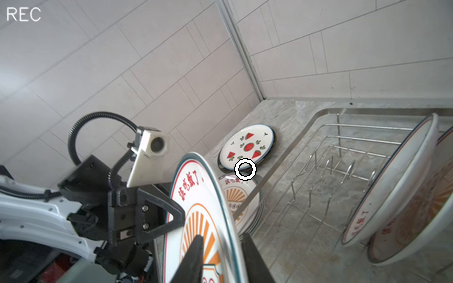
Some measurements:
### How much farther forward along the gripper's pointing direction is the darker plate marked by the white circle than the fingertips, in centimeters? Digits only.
35

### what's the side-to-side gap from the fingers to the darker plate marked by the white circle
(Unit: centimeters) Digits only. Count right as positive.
+9

